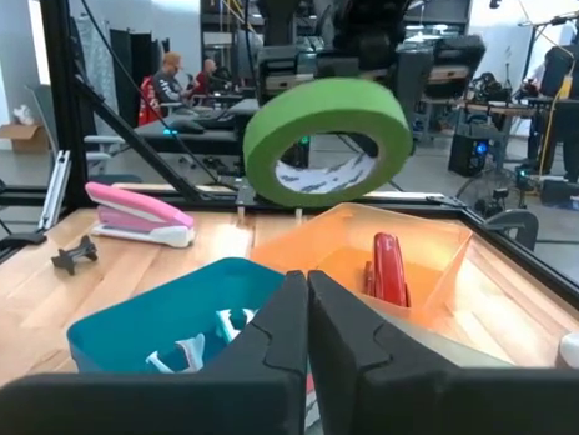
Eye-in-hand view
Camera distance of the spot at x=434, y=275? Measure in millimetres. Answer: 548mm
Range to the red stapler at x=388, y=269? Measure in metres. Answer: 0.450m
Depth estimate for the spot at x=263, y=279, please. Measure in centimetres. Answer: 40.2cm
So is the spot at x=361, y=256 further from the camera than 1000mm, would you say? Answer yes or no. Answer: no
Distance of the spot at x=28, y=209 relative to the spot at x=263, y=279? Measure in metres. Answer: 0.605m
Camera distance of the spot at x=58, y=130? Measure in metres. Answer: 0.690m
